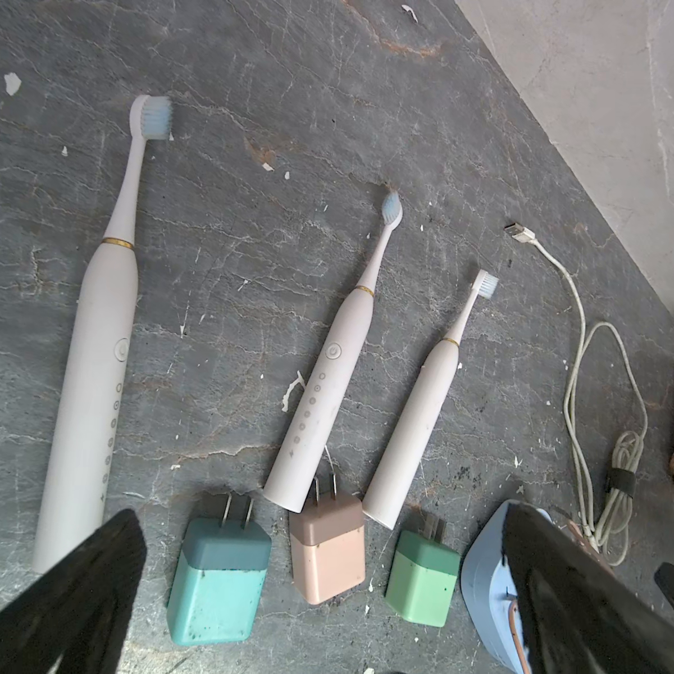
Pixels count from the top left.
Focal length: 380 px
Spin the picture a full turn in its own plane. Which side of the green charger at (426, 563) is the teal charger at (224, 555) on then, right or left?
left
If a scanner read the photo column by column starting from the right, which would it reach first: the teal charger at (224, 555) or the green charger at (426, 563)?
the green charger
